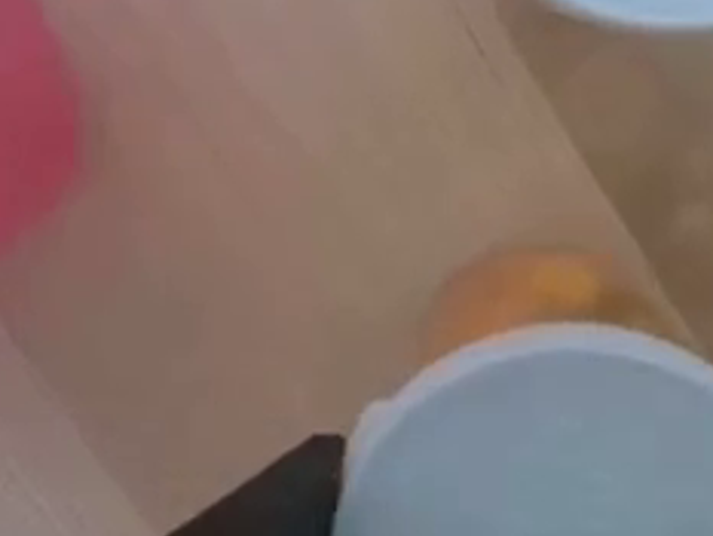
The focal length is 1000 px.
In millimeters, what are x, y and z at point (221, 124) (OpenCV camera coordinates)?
(-20, -22, 156)

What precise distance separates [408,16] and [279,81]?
0.02 meters

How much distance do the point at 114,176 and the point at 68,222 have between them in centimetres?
1.1

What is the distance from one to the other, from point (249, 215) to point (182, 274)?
0.01m

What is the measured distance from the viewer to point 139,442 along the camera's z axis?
169mm

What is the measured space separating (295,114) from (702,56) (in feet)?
0.20

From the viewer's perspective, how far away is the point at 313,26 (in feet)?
0.49

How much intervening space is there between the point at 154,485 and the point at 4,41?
7.5 cm

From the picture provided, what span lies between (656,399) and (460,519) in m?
0.02

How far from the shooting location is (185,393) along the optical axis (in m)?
0.17

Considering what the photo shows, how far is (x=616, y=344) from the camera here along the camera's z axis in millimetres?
86

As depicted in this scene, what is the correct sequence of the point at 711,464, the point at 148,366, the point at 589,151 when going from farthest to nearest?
the point at 148,366, the point at 589,151, the point at 711,464

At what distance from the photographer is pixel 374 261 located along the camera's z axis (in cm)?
15.6

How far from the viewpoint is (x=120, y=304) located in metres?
0.17

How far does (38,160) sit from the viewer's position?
0.535ft

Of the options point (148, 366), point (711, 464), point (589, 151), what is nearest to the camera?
point (711, 464)

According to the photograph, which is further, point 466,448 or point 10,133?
point 10,133

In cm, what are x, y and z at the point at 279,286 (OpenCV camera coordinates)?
(-1.2, 0.3, 15.9)

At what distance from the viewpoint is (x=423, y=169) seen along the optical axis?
15.2 centimetres

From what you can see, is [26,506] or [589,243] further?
[26,506]

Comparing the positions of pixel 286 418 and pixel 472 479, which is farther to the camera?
pixel 286 418

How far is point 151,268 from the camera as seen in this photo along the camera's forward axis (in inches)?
6.41

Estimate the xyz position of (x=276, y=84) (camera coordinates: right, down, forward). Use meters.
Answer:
(-0.012, -0.028, 0.154)
